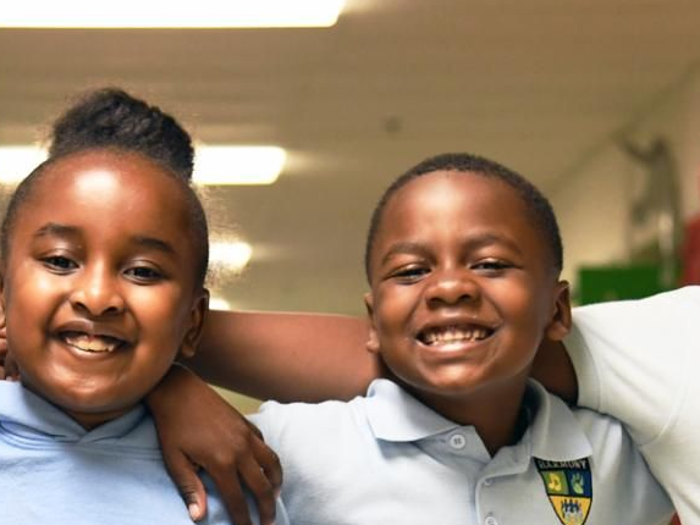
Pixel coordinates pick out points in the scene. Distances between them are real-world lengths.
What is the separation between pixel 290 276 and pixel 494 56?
571 cm

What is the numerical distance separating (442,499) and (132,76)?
5.36m

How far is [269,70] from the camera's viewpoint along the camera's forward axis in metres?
7.09

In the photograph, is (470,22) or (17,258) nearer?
(17,258)

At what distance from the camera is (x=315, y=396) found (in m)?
1.90

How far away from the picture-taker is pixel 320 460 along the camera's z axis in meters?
1.78

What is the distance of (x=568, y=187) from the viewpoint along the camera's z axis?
9.70 m

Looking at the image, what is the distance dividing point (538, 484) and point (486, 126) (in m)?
6.71

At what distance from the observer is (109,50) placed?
6628 millimetres

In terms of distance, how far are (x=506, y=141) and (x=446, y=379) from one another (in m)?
7.15

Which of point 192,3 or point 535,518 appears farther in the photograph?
point 192,3

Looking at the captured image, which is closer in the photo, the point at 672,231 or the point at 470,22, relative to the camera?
the point at 470,22

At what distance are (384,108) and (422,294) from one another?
629 cm

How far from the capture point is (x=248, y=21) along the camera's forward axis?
20.7 ft

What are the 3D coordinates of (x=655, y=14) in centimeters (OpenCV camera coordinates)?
(108, -89, 657)

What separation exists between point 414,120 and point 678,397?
255 inches

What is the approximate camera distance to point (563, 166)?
9.49m

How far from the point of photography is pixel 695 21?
22.0 feet

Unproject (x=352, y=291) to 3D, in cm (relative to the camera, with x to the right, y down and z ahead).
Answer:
(1, 21, 1291)

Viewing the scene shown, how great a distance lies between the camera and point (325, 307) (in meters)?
14.0

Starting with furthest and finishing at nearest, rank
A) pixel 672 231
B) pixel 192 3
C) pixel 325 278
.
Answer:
pixel 325 278
pixel 672 231
pixel 192 3

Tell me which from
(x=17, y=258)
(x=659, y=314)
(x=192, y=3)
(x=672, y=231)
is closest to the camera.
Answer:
(x=17, y=258)

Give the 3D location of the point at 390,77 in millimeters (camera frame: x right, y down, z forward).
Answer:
(160, -764, 7375)
